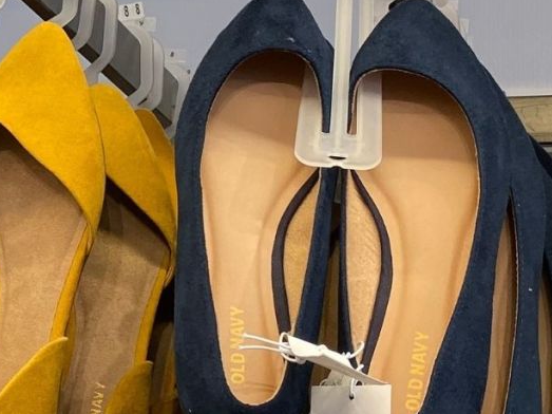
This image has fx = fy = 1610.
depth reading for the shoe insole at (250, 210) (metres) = 0.835
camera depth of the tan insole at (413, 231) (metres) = 0.805
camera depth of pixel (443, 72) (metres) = 0.788
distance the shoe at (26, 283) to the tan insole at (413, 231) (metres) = 0.210
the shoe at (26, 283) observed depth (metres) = 0.870
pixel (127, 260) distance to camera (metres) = 0.930
